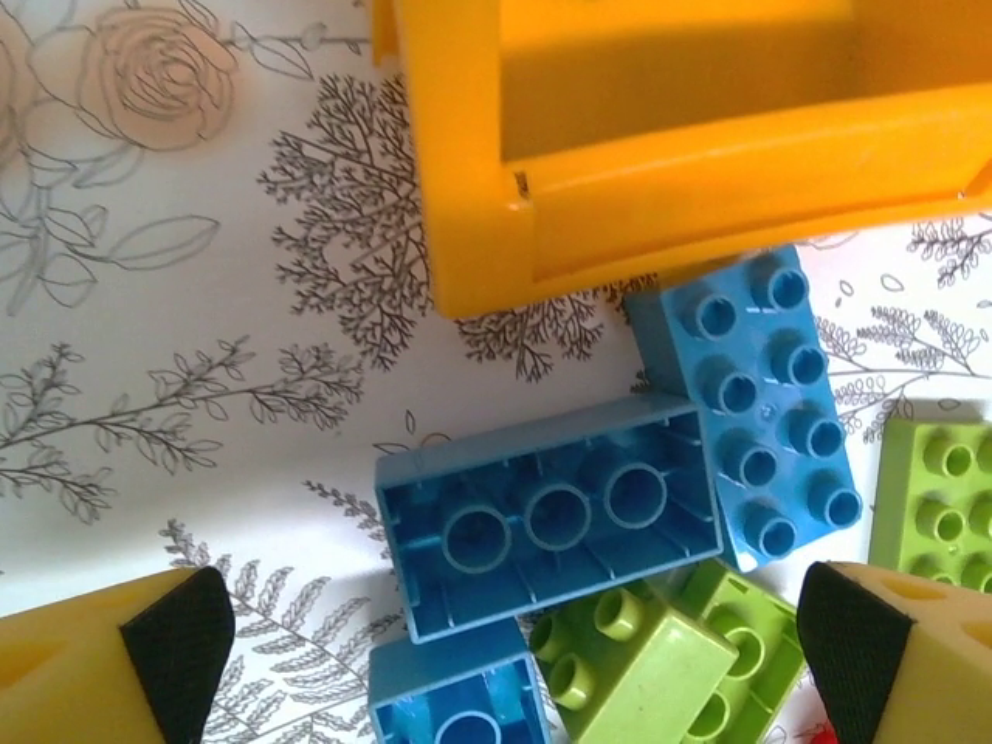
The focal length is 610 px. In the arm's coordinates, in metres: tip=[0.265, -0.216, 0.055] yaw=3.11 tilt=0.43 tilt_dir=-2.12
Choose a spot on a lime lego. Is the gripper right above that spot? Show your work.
Lime lego: at (651, 659)
Where the gripper would land: (488, 549)
Error right in the image ≈ 0.029 m
Error up in the image ≈ -0.020 m
Image right, in the arm's axes = (cos(yaw), sin(yaw)) = (cos(3.11), sin(3.11)) = (-1.000, 0.032)
Image up, in the arm's axes = (-sin(yaw), cos(yaw)) = (-0.032, -1.000)
Move = error right × image right + error up × image up = 0.029 × (-1.000, 0.032) + (-0.020) × (-0.032, -1.000) = (-0.028, 0.021) m
Goal = tip + move = (0.265, -0.216) + (-0.028, 0.021) = (0.237, -0.195) m
Length of the move = √((-0.028)² + 0.021²) = 0.035 m
Lined up (within 0.02 m)? 0.035 ≥ 0.02, so no
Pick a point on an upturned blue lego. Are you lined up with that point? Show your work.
Upturned blue lego: at (551, 520)
Where the gripper would land: (488, 549)
Error right in the image ≈ 0.014 m
Error up in the image ≈ 0.003 m
Image right, in the arm's axes = (cos(yaw), sin(yaw)) = (cos(3.11), sin(3.11)) = (-1.000, 0.032)
Image up, in the arm's axes = (-sin(yaw), cos(yaw)) = (-0.032, -1.000)
Move = error right × image right + error up × image up = 0.014 × (-1.000, 0.032) + 0.003 × (-0.032, -1.000) = (-0.014, -0.003) m
Goal = tip + move = (0.265, -0.216) + (-0.014, -0.003) = (0.251, -0.219) m
Length of the move = √((-0.014)² + (-0.003)²) = 0.014 m
Lined up (within 0.02 m)? 0.014 < 0.02, so yes
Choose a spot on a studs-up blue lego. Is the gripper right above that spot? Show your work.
Studs-up blue lego: at (760, 403)
Where the gripper would land: (488, 549)
Error right in the image ≈ 0.057 m
Error up in the image ≈ 0.025 m
Image right, in the arm's axes = (cos(yaw), sin(yaw)) = (cos(3.11), sin(3.11)) = (-1.000, 0.032)
Image up, in the arm's axes = (-sin(yaw), cos(yaw)) = (-0.032, -1.000)
Move = error right × image right + error up × image up = 0.057 × (-1.000, 0.032) + 0.025 × (-0.032, -1.000) = (-0.058, -0.023) m
Goal = tip + move = (0.265, -0.216) + (-0.058, -0.023) = (0.207, -0.239) m
Length of the move = √((-0.058)² + (-0.023)²) = 0.062 m
Lined up (within 0.02 m)? 0.062 ≥ 0.02, so no
